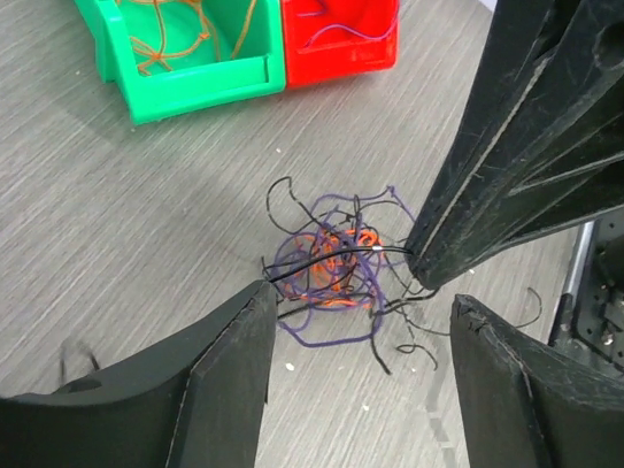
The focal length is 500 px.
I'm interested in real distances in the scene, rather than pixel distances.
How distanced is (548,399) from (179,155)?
351 millimetres

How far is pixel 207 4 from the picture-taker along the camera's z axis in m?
0.43

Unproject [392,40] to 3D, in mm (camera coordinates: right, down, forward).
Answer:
(73, -174, 442)

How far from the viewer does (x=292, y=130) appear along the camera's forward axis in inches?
16.71

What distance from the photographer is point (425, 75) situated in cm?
51.1

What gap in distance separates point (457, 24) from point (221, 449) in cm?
58.1

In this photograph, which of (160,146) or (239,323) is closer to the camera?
(239,323)

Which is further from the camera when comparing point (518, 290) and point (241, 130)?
point (518, 290)

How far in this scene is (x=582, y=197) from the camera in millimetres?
146

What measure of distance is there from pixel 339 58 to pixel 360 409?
0.28 meters

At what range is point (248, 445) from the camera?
4.70 inches

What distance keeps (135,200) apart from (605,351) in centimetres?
41.9

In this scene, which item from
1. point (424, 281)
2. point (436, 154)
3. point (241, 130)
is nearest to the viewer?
point (424, 281)

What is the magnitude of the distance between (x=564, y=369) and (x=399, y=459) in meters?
0.29

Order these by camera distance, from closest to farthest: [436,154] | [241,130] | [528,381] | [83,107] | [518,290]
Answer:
1. [528,381]
2. [83,107]
3. [241,130]
4. [518,290]
5. [436,154]

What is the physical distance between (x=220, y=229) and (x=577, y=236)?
36.5 cm

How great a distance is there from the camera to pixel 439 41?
0.54 metres

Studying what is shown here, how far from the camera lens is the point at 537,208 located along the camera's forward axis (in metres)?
0.14

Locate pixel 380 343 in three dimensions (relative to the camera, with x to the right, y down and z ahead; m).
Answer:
(0.053, 0.083, 0.371)

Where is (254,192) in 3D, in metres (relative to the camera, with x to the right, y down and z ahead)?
(-0.043, -0.032, 0.389)

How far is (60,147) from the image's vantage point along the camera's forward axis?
1.163ft

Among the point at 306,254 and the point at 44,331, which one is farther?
the point at 306,254

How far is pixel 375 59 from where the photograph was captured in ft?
1.45
